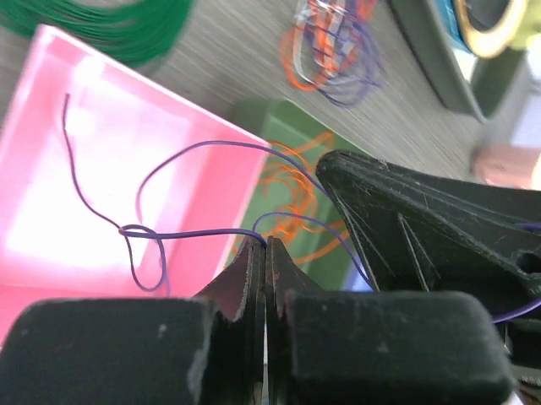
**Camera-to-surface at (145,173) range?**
0.266 m

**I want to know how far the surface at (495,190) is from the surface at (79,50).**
0.204 m

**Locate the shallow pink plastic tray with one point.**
(68,193)

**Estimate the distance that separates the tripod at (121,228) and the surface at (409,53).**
Not found

